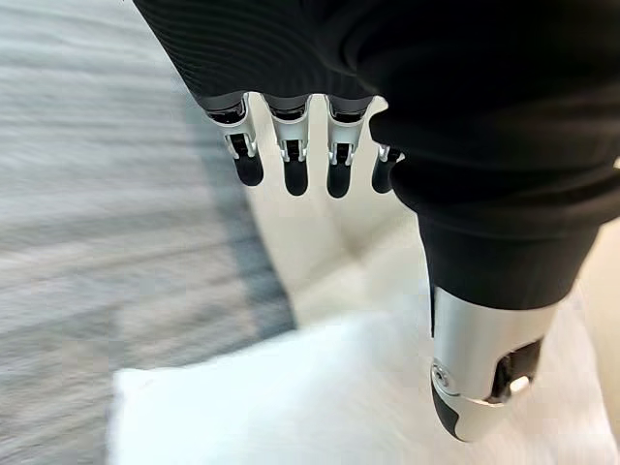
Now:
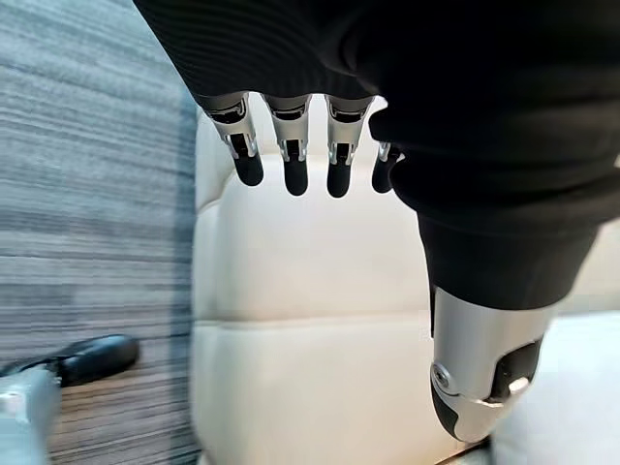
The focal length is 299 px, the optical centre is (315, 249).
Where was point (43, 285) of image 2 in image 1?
[70, 312]
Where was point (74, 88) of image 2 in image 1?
[42, 70]
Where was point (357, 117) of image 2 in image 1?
on the gripper
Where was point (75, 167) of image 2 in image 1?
[69, 156]
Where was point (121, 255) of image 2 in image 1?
[163, 251]
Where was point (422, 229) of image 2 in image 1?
on the gripper
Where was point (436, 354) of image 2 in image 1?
on the gripper
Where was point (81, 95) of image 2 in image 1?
[53, 76]
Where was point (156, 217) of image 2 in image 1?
[189, 198]
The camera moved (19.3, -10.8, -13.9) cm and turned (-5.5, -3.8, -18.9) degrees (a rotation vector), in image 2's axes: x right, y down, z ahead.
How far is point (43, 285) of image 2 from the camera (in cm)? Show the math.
Same point in image 1: (70, 312)
Lens distortion: small
Corrected for the turn = (70, 312) rotated by (5.5, 3.8, 18.9) degrees = (100, 206)
Disparity in y = 206 - 285 = -79 px
Pixels from centre = 206 - 249 = -43 px
Depth = (focal length * move down - pixels from centre * move ahead) / disparity = (299 * (-10.8) - (-43) * (-13.9)) / (-79) = (-3229.2 - 597.7) / (-79) = -3826.9 / (-79) = 48.4 cm
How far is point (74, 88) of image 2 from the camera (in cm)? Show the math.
Same point in image 1: (42, 70)
Lens distortion: small
Corrected for the turn = (42, 70) rotated by (5.5, 3.8, 18.9) degrees = (134, -41)
Disparity in y = -41 - 88 = -129 px
Pixels from centre = -41 - 249 = -290 px
Depth = (focal length * move down - pixels from centre * move ahead) / disparity = (299 * (-10.8) - (-290) * (-13.9)) / (-129) = (-3229.2 - 4031) / (-129) = -7260.2 / (-129) = 56.3 cm
